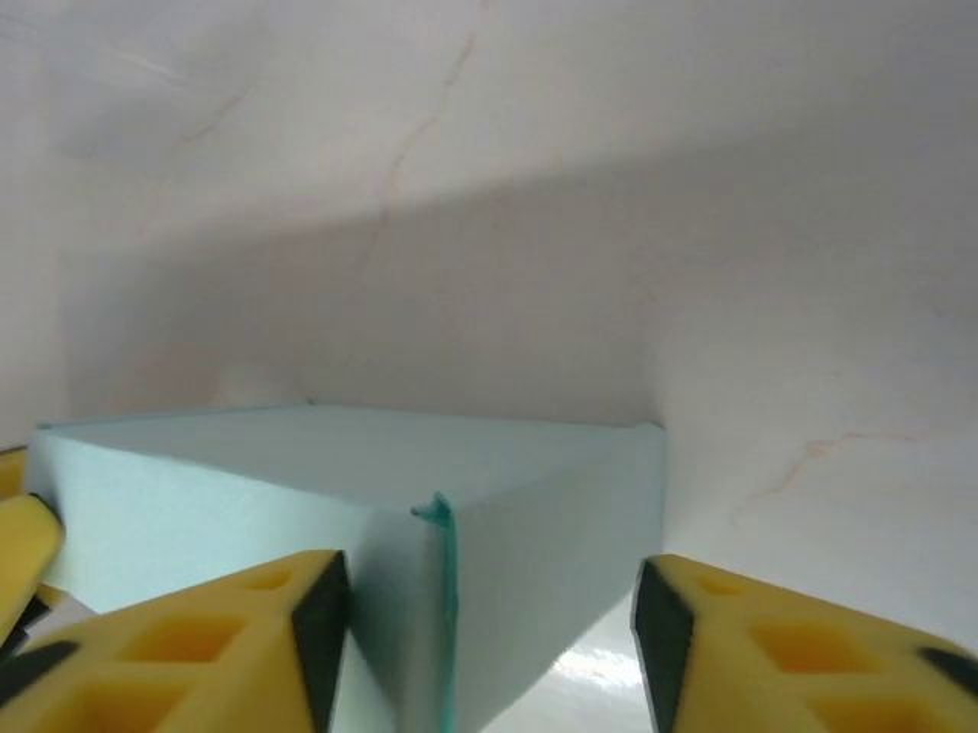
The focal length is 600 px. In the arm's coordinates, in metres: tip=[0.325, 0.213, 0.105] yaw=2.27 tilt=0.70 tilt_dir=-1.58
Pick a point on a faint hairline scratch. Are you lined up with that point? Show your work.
Faint hairline scratch: pixel (816, 449)
Spot straight below the gripper: (494, 581)
Offset right in the image: about 0.037 m
Offset up in the image: about 0.012 m
Image right, in the arm's axes = (cos(yaw), sin(yaw)) = (cos(2.27), sin(2.27)) = (-0.644, 0.765)
Image up, in the arm's axes = (-sin(yaw), cos(yaw)) = (-0.765, -0.644)
Move = offset right * image right + offset up * image up = 0.037 * (-0.644, 0.765) + 0.012 * (-0.765, -0.644) = (-0.033, 0.021) m
Target = tip + move = (0.325, 0.213) + (-0.033, 0.021) = (0.292, 0.234) m
Length of the move = sqrt((-0.033)^2 + 0.021^2) = 0.039 m
Lined up (within 0.02 m)? 0.039 >= 0.02, so no
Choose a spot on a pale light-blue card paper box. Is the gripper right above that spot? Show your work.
Pale light-blue card paper box: pixel (171, 503)
Spot straight below the gripper: (494, 581)
Offset right in the image: about -0.077 m
Offset up in the image: about 0.003 m
Image right, in the arm's axes = (cos(yaw), sin(yaw)) = (cos(2.27), sin(2.27)) = (-0.644, 0.765)
Image up, in the arm's axes = (-sin(yaw), cos(yaw)) = (-0.765, -0.644)
Move = offset right * image right + offset up * image up = -0.077 * (-0.644, 0.765) + 0.003 * (-0.765, -0.644) = (0.047, -0.061) m
Target = tip + move = (0.325, 0.213) + (0.047, -0.061) = (0.372, 0.152) m
Length of the move = sqrt(0.047^2 + (-0.061)^2) = 0.077 m
Lined up (within 0.02 m)? 0.077 >= 0.02, so no
